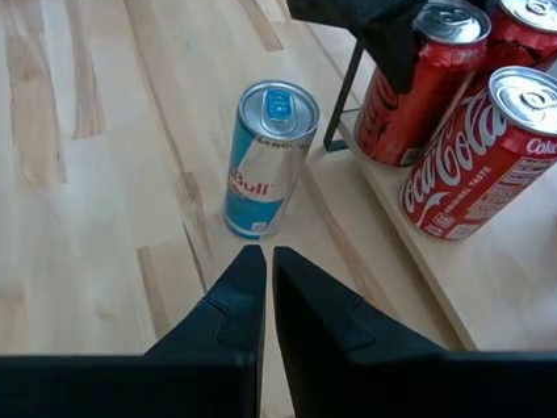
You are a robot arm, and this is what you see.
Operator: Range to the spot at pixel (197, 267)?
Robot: The depth is 346 mm.
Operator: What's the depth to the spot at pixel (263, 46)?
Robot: About 503 mm from the camera.
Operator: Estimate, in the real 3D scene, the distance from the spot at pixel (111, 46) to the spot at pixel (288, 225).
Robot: roughly 291 mm
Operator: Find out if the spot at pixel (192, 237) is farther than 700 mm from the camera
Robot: no
